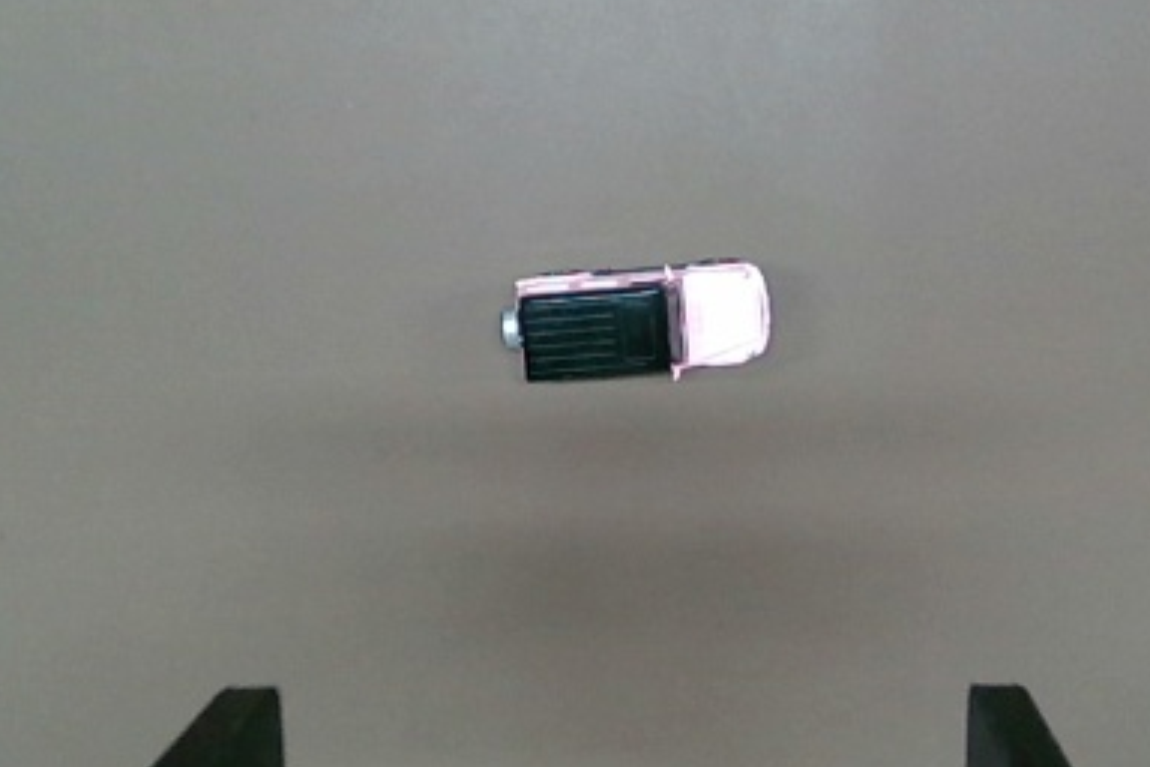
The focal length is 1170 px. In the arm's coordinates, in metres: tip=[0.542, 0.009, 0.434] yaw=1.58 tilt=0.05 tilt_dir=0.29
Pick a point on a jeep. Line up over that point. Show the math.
Jeep: at (642, 325)
Spot straight below the gripper: (669, 281)
Offset right in the picture ≈ -0.013 m
Offset up in the picture ≈ -0.019 m
Picture right, in the arm's axes = (cos(yaw), sin(yaw)) = (cos(1.58), sin(1.58)) = (-0.009, 1.000)
Picture up, in the arm's axes = (-sin(yaw), cos(yaw)) = (-1.000, -0.009)
Move = offset right · picture right + offset up · picture up = -0.013 · (-0.009, 1.000) + (-0.019) · (-1.000, -0.009) = (0.019, -0.013) m
New position = tip + move = (0.542, 0.009) + (0.019, -0.013) = (0.561, -0.004) m
Distance to move = √(0.019² + (-0.013)²) = 0.023 m
Lined up before the move (within 0.02 m)? 0.023 ≥ 0.02, so no
